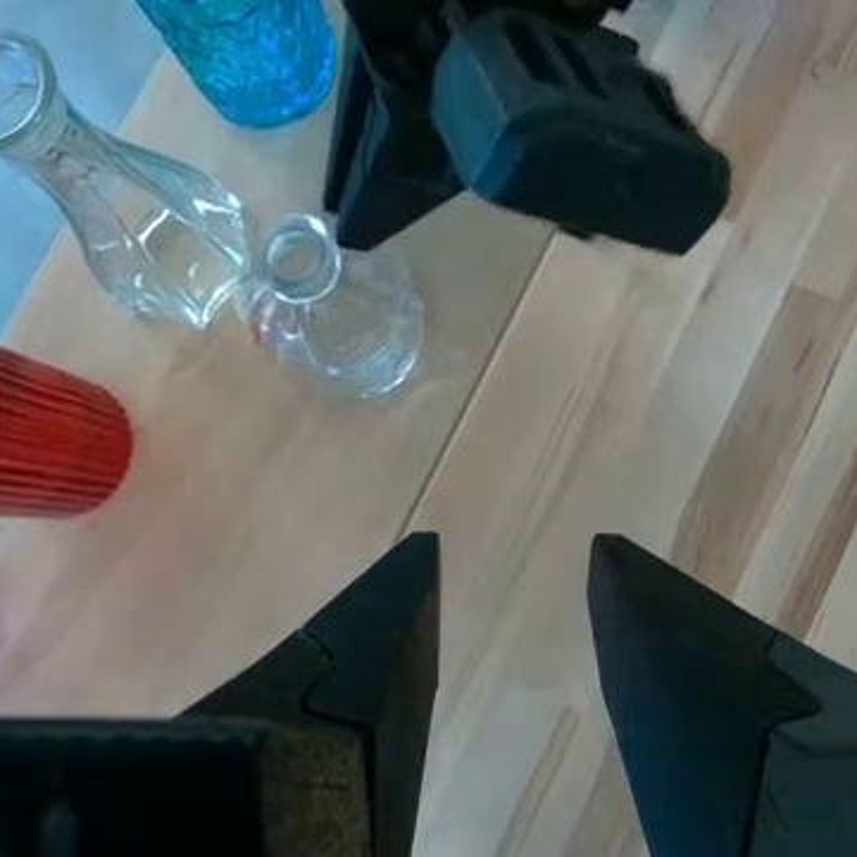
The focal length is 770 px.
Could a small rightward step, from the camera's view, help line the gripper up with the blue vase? No.
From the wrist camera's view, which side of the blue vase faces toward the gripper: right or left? Right.
